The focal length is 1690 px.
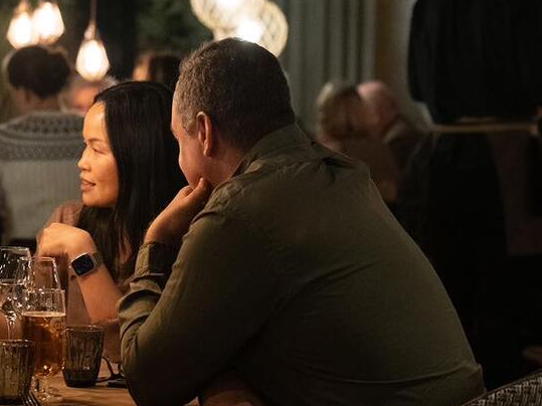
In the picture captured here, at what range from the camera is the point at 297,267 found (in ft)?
9.74

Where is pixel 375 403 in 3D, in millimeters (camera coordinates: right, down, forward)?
(183, 352, 3003)

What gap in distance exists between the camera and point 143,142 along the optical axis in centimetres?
391

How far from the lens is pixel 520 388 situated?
2821 mm

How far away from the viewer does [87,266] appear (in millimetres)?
3623

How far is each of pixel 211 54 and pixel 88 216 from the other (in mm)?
847

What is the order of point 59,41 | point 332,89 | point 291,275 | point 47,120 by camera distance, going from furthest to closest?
point 59,41 → point 332,89 → point 47,120 → point 291,275

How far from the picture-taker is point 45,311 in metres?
3.26

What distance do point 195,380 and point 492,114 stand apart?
148 inches

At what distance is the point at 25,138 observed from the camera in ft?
20.7

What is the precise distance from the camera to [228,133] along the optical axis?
3229 mm

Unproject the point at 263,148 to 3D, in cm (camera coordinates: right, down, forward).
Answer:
(-1, -10, 317)

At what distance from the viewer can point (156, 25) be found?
36.5 feet

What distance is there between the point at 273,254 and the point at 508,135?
146 inches

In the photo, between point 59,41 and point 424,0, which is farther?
point 59,41

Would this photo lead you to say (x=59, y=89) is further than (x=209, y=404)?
Yes

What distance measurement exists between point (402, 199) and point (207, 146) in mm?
5031

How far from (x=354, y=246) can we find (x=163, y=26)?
8.24 m

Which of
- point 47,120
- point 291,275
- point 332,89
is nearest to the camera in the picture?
point 291,275

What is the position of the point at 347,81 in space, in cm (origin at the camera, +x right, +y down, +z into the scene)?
(51, -81, 1133)

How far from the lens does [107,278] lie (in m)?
3.64

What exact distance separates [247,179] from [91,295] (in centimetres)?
72
